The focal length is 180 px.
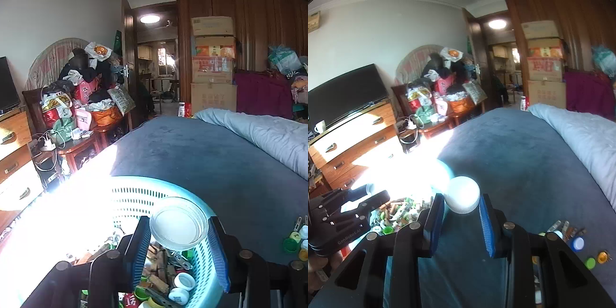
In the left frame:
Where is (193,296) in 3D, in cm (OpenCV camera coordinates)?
(5.3, 21.7, 20.1)

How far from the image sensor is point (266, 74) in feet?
5.290

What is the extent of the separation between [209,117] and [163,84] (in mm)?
3650

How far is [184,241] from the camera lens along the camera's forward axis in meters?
0.113

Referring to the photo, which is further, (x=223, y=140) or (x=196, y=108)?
(x=196, y=108)

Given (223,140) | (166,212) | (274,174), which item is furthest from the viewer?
(223,140)

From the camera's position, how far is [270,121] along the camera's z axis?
3.322ft

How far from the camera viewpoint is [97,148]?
1.688 meters

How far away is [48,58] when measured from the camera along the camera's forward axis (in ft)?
4.741

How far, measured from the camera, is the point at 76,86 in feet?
5.397

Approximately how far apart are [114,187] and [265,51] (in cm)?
236.4

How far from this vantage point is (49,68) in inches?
58.86

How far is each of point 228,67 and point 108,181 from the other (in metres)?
1.776

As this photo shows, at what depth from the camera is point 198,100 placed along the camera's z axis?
1759mm

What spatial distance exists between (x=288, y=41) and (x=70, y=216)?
2.646 meters

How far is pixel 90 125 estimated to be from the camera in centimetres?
170.7

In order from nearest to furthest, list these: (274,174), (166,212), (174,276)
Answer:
(166,212)
(174,276)
(274,174)

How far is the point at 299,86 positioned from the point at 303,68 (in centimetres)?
28.0

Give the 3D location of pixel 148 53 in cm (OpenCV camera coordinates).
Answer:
(-22.6, -280.8, 440.5)

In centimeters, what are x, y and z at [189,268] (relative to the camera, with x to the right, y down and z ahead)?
(6.0, 20.6, 26.8)

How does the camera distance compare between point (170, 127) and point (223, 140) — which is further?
point (170, 127)

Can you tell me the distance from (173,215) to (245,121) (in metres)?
0.981

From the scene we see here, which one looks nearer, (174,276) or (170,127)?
(174,276)
